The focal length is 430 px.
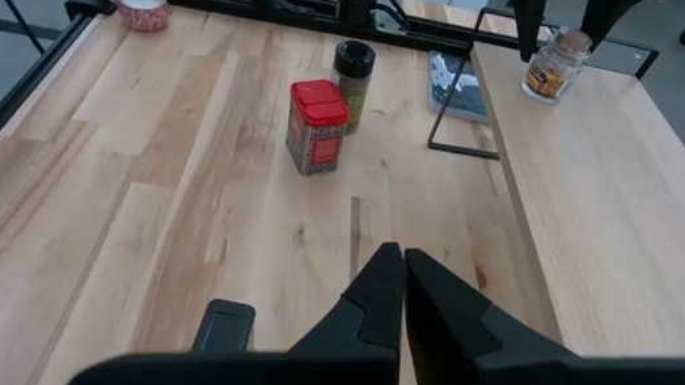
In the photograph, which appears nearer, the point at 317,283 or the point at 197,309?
the point at 197,309

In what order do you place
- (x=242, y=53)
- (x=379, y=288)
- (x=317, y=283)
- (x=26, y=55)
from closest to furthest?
(x=379, y=288)
(x=317, y=283)
(x=242, y=53)
(x=26, y=55)

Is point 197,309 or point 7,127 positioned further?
point 7,127

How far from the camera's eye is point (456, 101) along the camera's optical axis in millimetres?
599

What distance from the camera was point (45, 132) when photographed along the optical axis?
45.3 cm

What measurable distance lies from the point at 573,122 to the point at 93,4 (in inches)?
24.83

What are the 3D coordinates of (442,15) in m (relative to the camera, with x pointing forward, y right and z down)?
(0.775, 0.184, -0.328)

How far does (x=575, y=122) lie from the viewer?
14.84 inches

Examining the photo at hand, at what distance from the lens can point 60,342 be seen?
0.328 meters

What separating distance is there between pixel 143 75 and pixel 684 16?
4012 mm

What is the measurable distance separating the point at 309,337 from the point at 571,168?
1.092 ft

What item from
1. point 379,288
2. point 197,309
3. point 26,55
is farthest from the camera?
point 26,55

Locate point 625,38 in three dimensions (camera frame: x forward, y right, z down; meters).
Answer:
(2.672, 1.855, -1.010)

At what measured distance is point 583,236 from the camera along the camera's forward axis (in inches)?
11.31

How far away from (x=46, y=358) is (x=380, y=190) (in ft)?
1.081

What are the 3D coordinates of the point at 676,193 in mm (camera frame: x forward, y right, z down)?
(337, 278, 1)

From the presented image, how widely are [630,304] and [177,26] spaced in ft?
2.061

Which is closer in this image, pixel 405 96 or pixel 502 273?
pixel 502 273

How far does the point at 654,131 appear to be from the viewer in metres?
0.392

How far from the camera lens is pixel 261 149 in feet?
1.605

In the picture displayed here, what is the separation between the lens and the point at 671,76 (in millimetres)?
2447

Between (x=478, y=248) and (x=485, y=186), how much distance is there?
0.316ft

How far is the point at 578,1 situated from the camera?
2966 millimetres
